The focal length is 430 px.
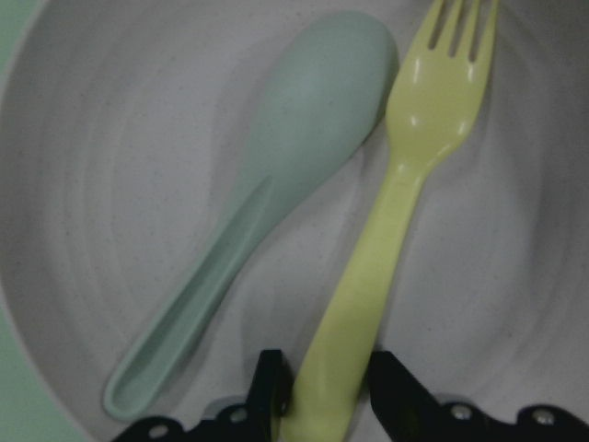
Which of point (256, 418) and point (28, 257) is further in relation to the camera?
point (28, 257)

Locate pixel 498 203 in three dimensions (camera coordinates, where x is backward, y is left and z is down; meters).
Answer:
(-0.144, -0.068, -0.006)

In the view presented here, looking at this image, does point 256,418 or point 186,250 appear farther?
point 186,250

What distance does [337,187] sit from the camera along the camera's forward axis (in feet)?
0.47

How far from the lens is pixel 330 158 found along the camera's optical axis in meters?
0.14

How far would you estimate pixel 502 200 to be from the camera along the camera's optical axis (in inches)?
5.65

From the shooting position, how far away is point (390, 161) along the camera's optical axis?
0.14 metres

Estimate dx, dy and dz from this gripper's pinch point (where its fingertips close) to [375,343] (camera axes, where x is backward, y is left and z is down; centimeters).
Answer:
(1.9, -1.4, -1.8)

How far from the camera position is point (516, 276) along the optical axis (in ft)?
0.47

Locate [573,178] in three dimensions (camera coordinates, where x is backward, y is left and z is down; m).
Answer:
(-0.134, -0.088, -0.014)

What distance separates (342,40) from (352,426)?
126mm

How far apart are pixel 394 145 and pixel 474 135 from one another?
0.092 feet

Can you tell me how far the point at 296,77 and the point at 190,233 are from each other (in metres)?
0.06

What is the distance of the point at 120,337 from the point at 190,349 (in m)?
0.03

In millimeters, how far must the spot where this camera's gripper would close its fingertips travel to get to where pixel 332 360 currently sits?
29

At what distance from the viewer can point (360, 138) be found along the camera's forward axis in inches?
5.30

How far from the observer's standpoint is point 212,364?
0.493ft

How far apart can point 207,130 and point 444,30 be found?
0.267ft

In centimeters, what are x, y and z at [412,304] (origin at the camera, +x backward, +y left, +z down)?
(-14.4, -3.9, 2.7)

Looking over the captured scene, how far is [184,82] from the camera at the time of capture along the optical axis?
14.3cm

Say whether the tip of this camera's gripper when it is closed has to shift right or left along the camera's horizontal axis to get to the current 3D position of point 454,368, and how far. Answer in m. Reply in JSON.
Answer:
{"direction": "right", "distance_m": 0.043}

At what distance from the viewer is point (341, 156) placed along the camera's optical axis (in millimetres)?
135

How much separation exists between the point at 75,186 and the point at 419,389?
4.96 inches
